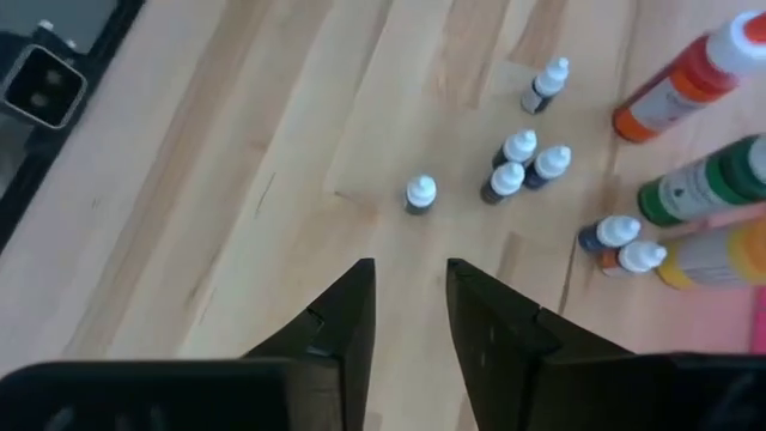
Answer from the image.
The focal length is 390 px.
Question: If the image were flipped top-to-bottom, would the orange-capped bottle @ (724, 54) lie to the right or left of the small bottle @ (548, 83)?
Answer: Right.

Question: If I'm looking into the lens and want the orange-capped bottle @ (724, 54) moved next to the small bottle @ (548, 83), do I move it to my right or left?
Answer: Right.

